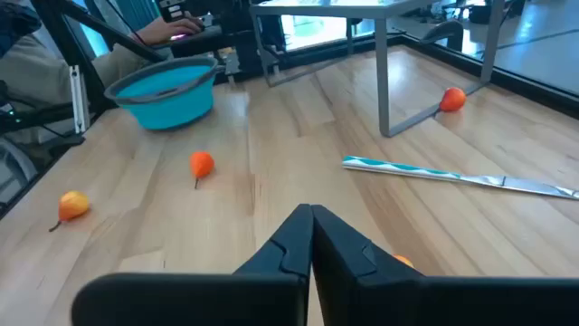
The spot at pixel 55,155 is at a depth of 52.8 centimeters.
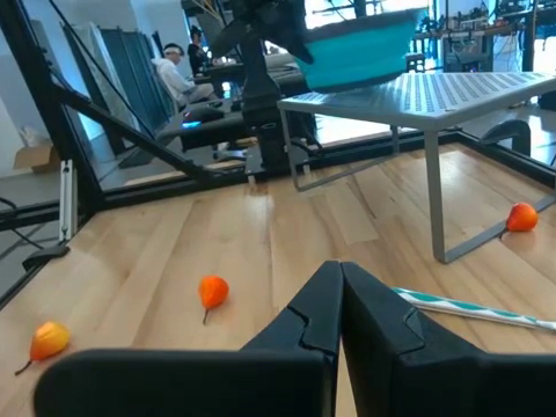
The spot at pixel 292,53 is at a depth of 48.4 centimeters.
